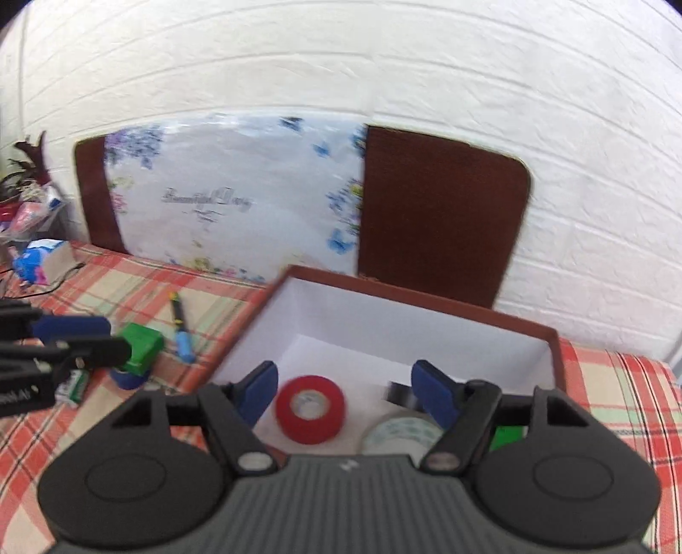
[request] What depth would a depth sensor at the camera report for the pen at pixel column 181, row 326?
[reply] Approximately 364 mm.
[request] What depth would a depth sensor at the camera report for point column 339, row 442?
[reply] Approximately 276 mm.
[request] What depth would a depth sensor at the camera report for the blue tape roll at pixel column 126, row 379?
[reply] Approximately 290 mm.
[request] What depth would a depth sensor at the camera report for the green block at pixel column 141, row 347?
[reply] Approximately 302 mm.
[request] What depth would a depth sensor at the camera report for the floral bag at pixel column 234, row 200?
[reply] Approximately 413 mm.
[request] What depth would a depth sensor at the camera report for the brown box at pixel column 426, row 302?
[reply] Approximately 293 mm.
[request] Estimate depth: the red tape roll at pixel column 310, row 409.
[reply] Approximately 293 mm.
